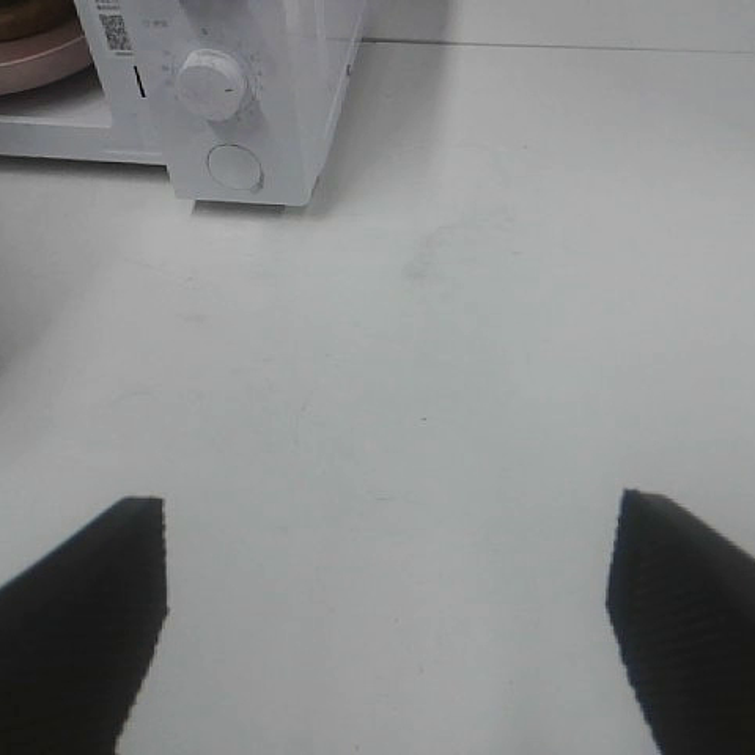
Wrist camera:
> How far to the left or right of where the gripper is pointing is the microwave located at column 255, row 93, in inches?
Left by 3in.
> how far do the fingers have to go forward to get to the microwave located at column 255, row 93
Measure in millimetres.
About 383mm.
